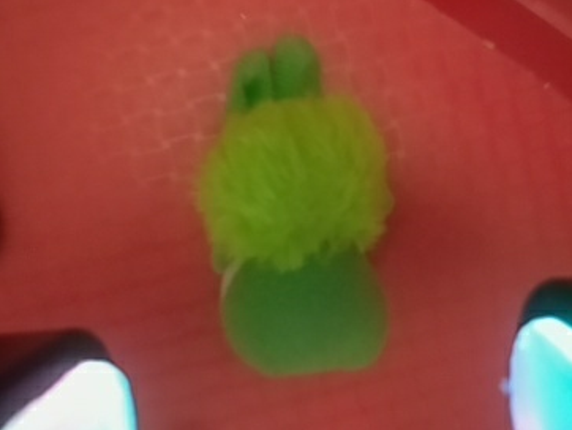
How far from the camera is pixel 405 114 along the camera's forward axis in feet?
0.428

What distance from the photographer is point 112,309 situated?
13.8cm

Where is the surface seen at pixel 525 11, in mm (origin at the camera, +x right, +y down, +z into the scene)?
(56, -48, 115)

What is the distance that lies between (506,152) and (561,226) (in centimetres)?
2.6

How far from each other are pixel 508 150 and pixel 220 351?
92mm

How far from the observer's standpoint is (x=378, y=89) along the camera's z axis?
13.0 centimetres

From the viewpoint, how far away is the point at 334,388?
5.57 inches

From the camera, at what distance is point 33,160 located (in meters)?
0.133

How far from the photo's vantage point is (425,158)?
0.132 m

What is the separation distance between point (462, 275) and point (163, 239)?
7.8cm

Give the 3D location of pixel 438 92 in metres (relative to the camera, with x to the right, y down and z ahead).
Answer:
(0.039, -0.031, 0.130)

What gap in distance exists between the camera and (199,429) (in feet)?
0.470

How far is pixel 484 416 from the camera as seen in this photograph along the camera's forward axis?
14.2cm

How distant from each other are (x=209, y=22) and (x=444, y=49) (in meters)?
0.060

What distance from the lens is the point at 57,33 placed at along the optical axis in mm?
128

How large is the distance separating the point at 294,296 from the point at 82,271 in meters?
0.062

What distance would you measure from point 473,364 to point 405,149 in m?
0.062

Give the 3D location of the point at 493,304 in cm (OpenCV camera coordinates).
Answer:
(5.6, 2.4, 13.8)
